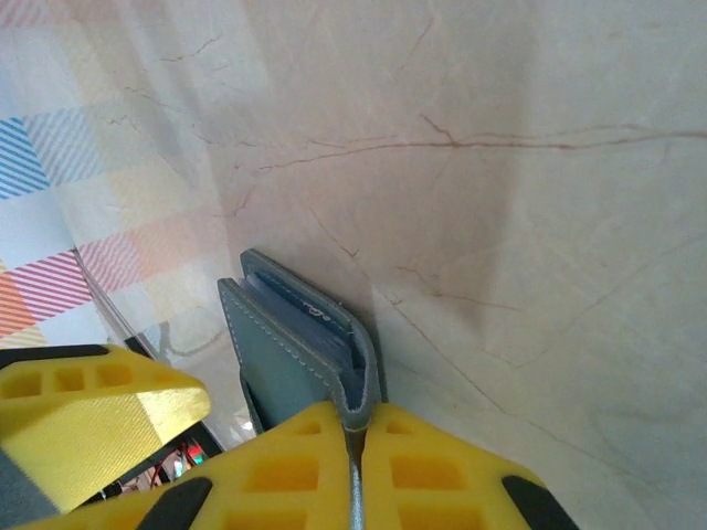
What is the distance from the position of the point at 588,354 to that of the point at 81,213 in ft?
1.407

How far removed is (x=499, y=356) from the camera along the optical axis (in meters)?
0.078

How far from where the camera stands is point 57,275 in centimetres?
56.8

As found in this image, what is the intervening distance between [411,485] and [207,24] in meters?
0.113

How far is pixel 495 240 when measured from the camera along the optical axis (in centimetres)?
6.9

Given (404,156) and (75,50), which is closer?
(404,156)

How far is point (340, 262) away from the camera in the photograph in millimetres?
104

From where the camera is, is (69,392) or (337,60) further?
(69,392)

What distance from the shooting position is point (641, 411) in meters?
0.062

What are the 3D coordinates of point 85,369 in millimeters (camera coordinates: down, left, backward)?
(33, 84, -138)

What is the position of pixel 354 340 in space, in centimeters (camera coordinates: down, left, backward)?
(1.7, -0.1, -10.0)

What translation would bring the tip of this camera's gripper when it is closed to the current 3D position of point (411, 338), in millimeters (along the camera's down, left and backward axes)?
(-19, -12, -3)

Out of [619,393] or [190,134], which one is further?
[190,134]

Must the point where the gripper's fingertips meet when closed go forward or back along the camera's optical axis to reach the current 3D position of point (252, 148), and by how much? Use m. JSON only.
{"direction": "forward", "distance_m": 0.022}

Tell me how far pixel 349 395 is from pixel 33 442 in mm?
105

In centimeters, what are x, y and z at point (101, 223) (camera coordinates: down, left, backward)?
(-3.3, 18.9, -32.9)

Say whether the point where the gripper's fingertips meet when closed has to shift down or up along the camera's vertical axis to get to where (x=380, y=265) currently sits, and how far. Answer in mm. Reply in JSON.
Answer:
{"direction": "up", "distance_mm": 35}

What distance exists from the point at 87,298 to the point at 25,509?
535mm

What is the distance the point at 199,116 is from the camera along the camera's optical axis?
0.131m

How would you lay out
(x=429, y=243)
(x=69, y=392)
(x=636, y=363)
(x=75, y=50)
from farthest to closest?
1. (x=75, y=50)
2. (x=69, y=392)
3. (x=429, y=243)
4. (x=636, y=363)

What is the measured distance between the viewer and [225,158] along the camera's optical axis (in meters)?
0.129

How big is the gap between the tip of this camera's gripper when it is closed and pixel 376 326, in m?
0.024

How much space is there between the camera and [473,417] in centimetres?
9.0

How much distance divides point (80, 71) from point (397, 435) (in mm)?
230

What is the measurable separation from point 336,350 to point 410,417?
0.90 inches

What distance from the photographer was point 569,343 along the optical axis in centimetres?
6.6

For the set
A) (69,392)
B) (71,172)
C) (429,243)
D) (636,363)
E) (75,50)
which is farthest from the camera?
(71,172)
